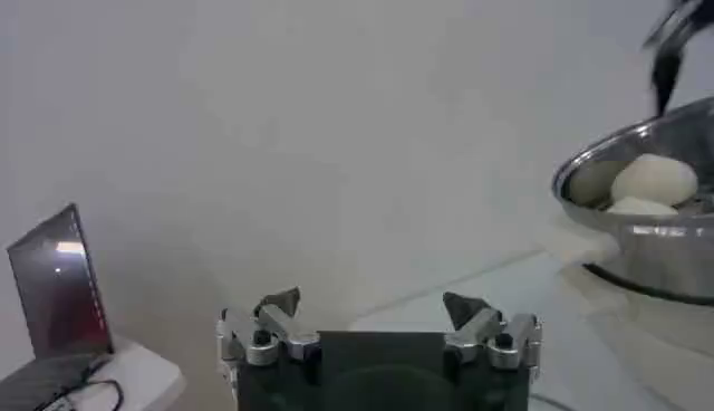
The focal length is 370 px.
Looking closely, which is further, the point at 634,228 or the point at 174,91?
the point at 174,91

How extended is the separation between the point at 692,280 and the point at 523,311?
321 millimetres

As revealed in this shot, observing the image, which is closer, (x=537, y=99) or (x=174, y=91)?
(x=537, y=99)

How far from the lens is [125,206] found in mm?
804

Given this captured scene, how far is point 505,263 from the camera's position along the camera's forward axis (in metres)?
0.720

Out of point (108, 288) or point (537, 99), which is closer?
point (537, 99)

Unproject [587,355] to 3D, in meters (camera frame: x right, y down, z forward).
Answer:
(0.288, 0.185, 0.452)

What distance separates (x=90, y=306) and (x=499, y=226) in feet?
2.432

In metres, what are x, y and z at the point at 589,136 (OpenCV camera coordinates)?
(0.403, -0.118, 0.627)

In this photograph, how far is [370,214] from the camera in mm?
731

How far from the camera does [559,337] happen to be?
49.7 centimetres

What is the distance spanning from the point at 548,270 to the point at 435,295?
8.32 inches

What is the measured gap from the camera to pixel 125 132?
757mm

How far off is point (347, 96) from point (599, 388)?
559 millimetres

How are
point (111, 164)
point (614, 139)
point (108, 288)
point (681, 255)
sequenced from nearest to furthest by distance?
1. point (681, 255)
2. point (614, 139)
3. point (111, 164)
4. point (108, 288)

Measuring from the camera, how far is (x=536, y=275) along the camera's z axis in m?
0.643

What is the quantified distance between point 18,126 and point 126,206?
280 mm

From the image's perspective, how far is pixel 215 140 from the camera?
0.732 meters

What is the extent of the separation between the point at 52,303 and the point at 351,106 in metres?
0.698

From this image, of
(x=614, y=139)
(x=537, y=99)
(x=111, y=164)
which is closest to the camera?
(x=614, y=139)

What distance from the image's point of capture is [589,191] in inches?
17.40

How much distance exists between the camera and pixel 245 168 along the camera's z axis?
29.10 inches

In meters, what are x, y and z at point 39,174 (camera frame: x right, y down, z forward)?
(-0.699, -0.069, 0.811)
